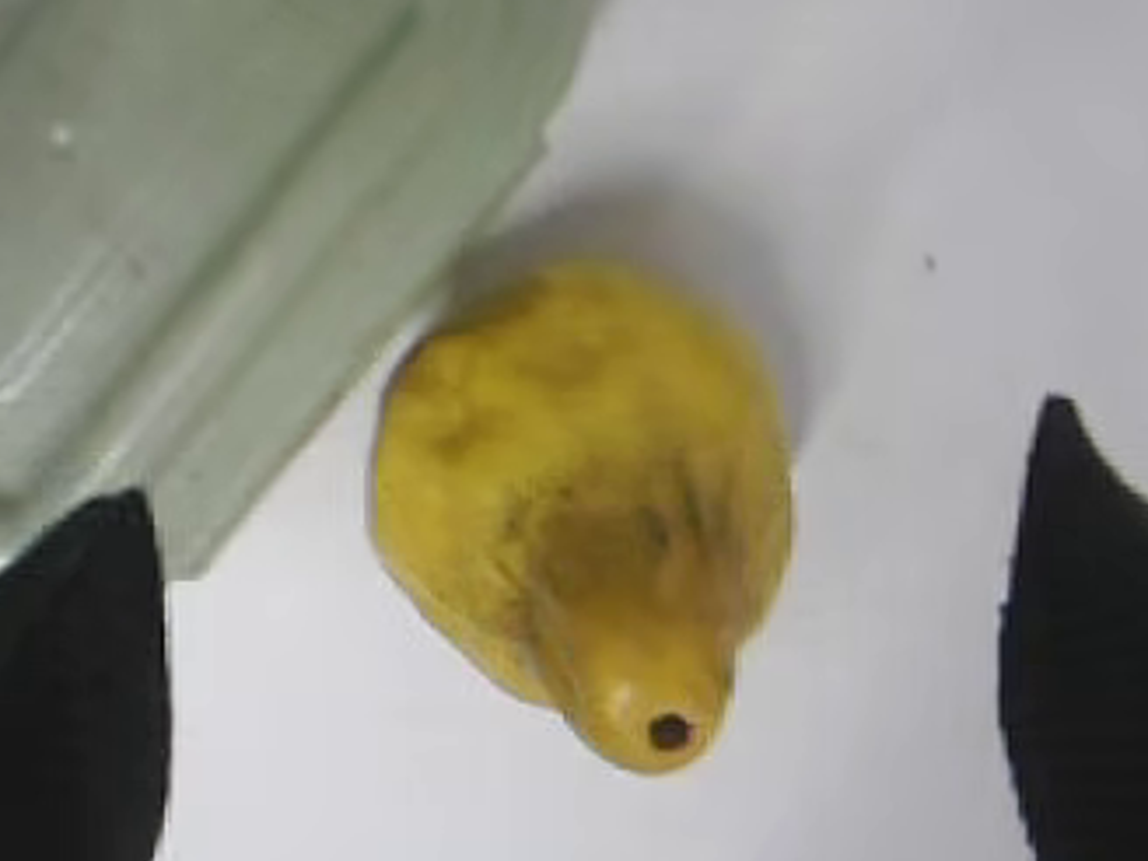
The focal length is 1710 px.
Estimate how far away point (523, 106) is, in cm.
24.7
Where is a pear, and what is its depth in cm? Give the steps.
Position in the image: (593, 502)
Edge pixels: (407, 359), (768, 607)
Apparent span = √((768 - 407)² + (607 - 359)²) = 438 px
Real span ≈ 6.7 cm
Distance from the camera = focal length · real span / apparent span = 1710 · 6.7 / 438 = 26.2 cm
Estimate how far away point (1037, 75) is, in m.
0.310
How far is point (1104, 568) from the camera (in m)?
0.103
